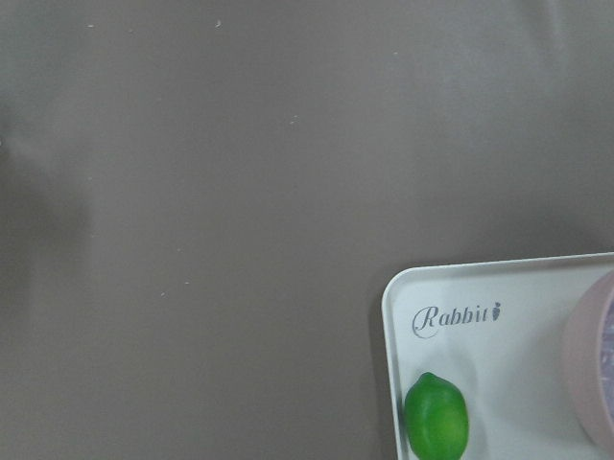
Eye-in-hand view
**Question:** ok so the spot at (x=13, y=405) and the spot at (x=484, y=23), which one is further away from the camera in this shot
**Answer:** The spot at (x=484, y=23)

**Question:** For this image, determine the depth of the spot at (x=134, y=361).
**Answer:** 0.362 meters

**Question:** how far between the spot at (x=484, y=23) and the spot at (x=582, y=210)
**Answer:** 0.222 meters

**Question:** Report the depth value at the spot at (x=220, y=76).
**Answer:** 0.424 meters

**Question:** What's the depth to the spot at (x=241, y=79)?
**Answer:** 0.426 meters

